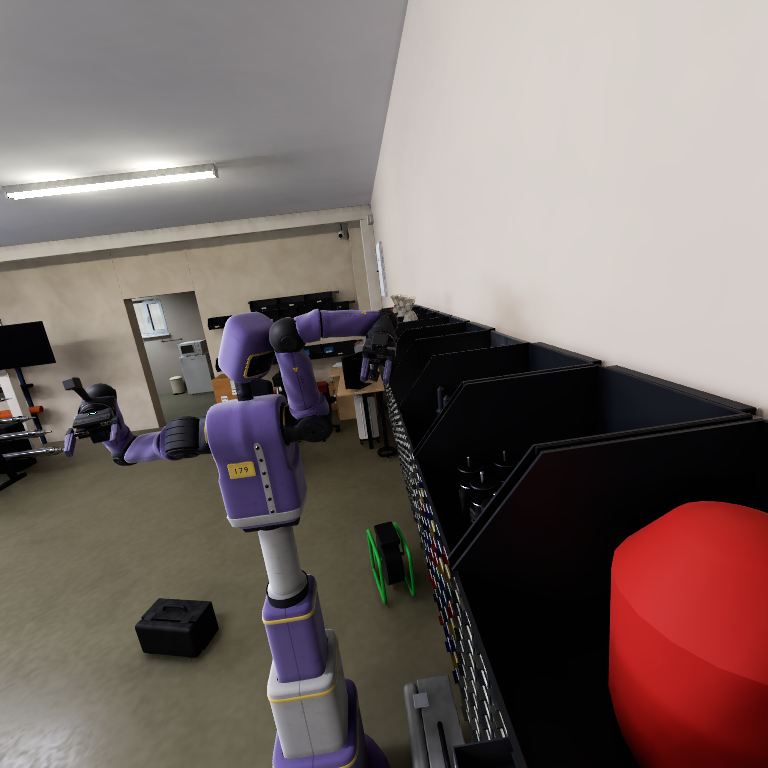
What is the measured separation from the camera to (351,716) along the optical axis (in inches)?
50.00

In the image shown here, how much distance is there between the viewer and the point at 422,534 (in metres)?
2.03

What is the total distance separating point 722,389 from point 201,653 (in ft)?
8.80

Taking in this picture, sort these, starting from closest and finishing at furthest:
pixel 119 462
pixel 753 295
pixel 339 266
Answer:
pixel 753 295, pixel 119 462, pixel 339 266

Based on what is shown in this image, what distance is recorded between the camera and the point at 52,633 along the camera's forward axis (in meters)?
2.44

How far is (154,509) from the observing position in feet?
12.46

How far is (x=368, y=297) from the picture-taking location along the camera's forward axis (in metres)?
5.98

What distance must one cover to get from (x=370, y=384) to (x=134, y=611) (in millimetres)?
2851

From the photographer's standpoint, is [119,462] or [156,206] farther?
[156,206]

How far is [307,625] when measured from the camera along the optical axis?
3.607ft

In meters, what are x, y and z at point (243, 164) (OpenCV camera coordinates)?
(-1.089, -1.701, 3.034)

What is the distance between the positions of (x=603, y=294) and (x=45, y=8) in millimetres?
1964

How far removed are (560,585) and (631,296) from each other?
0.35 metres

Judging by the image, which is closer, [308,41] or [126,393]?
[308,41]

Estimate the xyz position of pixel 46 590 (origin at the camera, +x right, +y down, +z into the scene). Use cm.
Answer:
(-244.3, 149.5, 283.5)

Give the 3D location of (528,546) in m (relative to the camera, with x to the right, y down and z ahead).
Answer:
(0.122, 0.138, 0.332)

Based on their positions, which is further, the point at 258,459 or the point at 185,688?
the point at 185,688

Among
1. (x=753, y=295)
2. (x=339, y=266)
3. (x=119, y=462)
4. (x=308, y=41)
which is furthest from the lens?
(x=339, y=266)

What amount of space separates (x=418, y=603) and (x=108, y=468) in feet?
14.91

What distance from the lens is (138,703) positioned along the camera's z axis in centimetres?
193.4

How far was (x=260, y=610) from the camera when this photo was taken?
7.923ft

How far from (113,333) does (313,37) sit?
5870 millimetres

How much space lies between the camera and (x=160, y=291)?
589.8 centimetres
